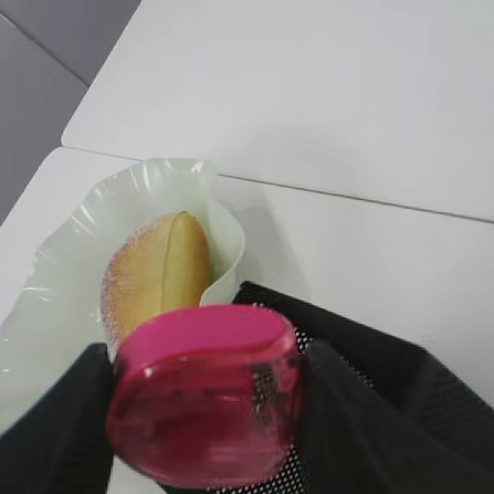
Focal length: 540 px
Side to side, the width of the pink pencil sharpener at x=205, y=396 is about 3.6 centimetres.
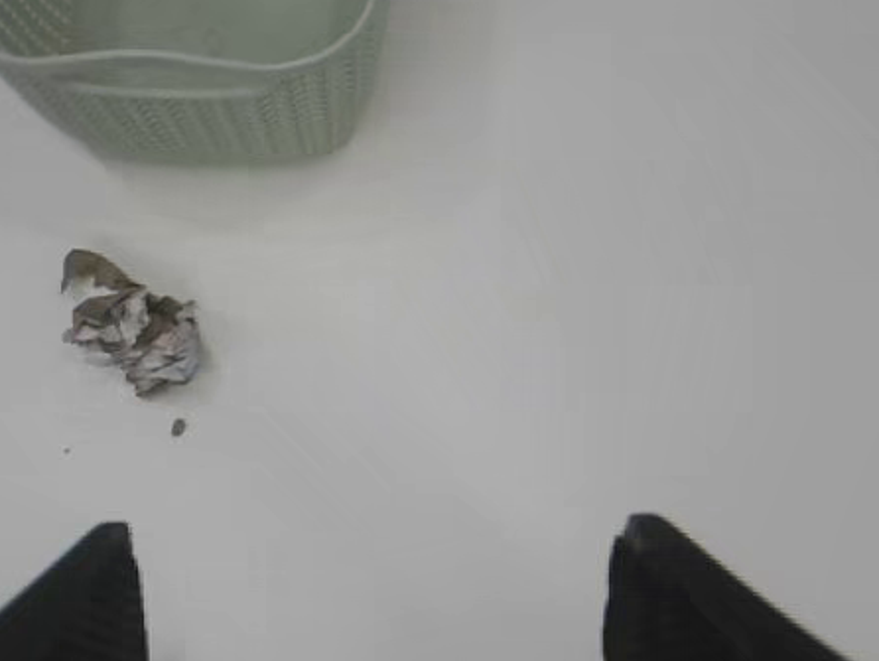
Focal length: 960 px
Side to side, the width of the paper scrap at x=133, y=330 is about 3.2 centimetres.
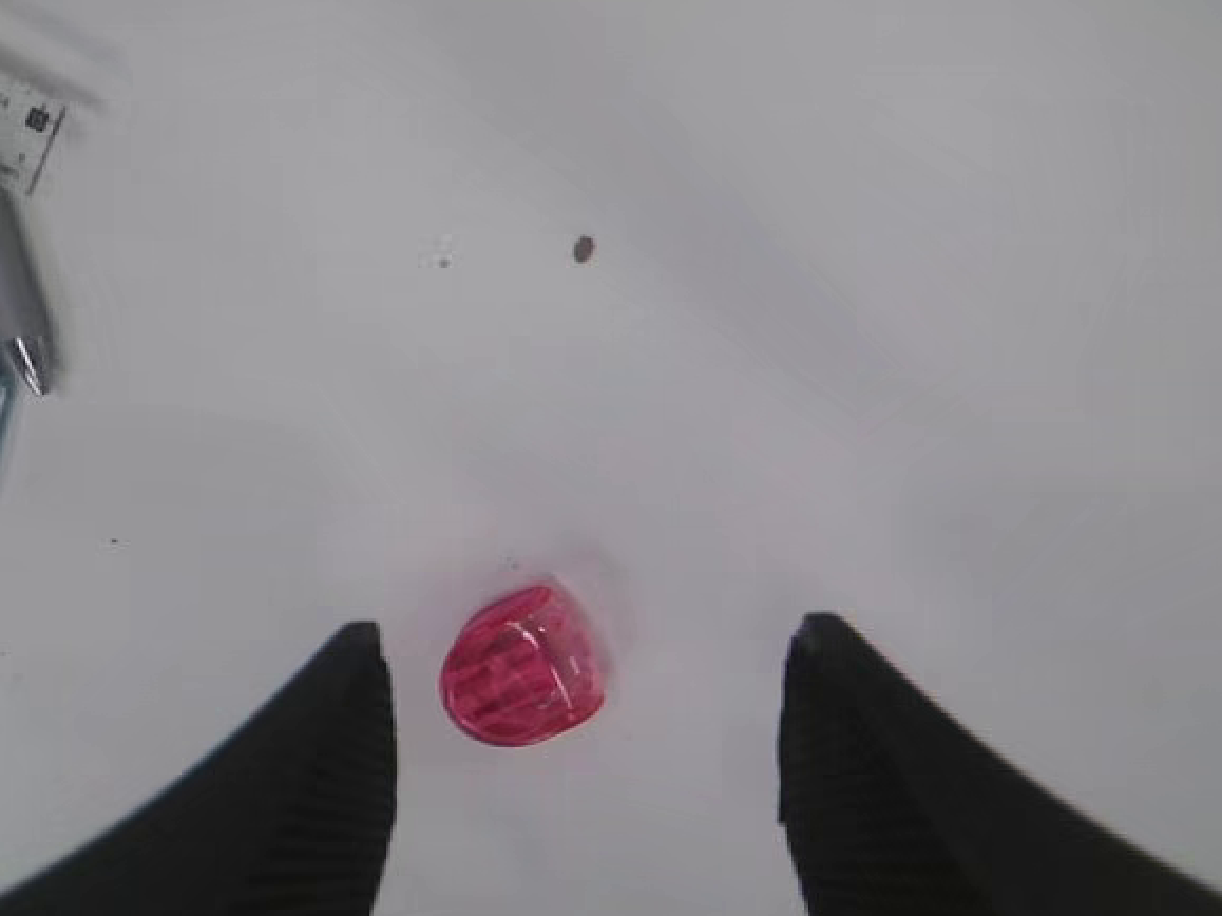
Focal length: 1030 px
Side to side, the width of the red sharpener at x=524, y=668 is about 4.4 centimetres.
